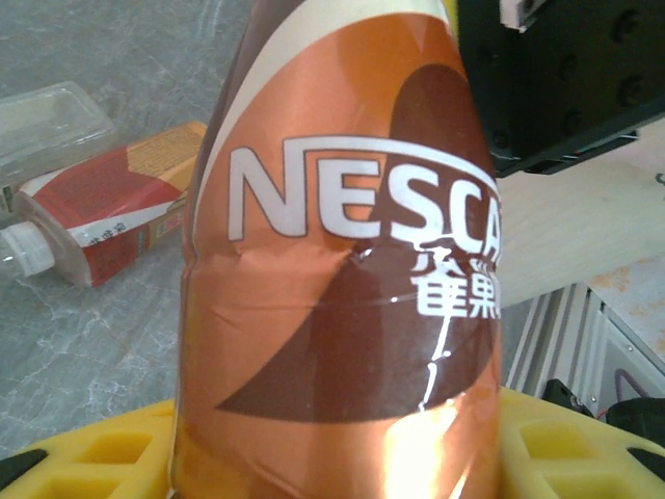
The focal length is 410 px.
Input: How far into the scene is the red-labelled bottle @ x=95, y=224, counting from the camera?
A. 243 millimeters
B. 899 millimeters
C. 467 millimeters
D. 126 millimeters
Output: A.
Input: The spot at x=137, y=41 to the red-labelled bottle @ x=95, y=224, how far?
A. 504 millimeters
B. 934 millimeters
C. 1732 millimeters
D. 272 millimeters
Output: D.
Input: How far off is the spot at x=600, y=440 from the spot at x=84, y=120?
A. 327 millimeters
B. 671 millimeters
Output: A.
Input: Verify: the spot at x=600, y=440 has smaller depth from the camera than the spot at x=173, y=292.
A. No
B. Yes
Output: B.
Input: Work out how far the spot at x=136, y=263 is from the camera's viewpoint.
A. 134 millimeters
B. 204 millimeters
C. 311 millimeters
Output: C.
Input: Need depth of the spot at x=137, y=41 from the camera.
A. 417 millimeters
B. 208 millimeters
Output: A.
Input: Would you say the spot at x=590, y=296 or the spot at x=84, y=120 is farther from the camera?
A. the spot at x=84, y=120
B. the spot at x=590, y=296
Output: B.
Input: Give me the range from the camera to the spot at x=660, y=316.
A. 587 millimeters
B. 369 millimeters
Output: A.
